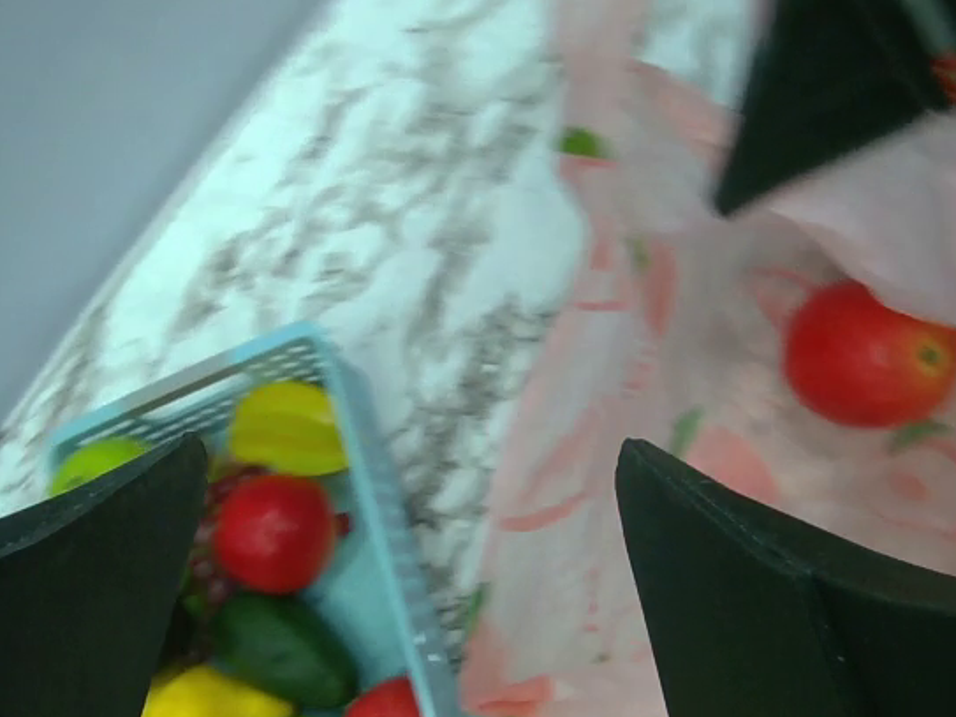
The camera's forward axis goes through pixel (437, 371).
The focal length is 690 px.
> In inches, what are the coordinates of the red apple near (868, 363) in a camera-aligned frame (x right, y down, z forward) whose origin is the gripper's fingertip point?
(8.8, -0.9, 7.7)
